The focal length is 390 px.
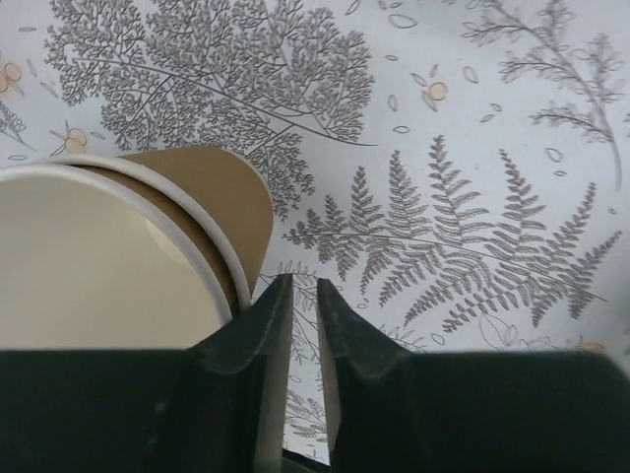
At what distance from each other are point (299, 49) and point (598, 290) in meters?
0.184

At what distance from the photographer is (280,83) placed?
0.174 meters

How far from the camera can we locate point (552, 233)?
182mm

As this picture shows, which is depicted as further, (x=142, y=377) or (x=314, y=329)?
(x=314, y=329)

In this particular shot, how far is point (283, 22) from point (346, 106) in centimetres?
4.4

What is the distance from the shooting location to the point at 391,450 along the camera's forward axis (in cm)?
4.1

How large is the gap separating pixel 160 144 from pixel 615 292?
23.8cm

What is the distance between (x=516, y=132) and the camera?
167 mm

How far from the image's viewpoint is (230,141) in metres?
0.187

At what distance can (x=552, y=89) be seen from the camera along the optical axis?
159 millimetres

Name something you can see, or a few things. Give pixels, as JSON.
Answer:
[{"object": "open paper cup", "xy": [212, 197]}]

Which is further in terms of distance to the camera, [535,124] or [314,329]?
[314,329]

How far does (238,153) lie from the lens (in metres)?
0.189

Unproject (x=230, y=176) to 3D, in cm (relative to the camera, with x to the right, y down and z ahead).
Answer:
(-3.3, -2.7, 16.7)

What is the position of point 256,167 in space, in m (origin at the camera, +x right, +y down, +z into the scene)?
(-0.025, -0.036, 0.190)

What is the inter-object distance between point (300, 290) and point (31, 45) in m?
0.179

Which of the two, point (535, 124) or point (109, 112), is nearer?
point (535, 124)

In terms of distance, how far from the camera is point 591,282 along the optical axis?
0.188 m
